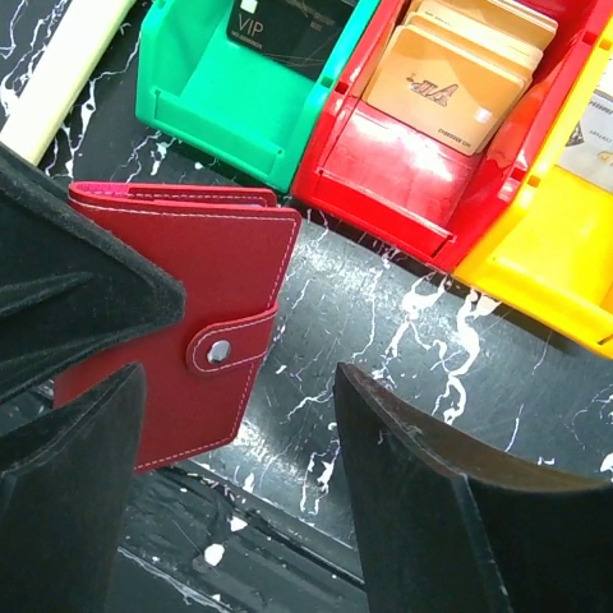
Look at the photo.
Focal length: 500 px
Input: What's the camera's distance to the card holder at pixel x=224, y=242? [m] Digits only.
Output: 0.158
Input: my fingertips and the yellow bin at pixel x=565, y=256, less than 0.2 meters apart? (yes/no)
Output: no
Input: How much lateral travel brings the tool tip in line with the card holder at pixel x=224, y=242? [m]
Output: 0.005 to the left
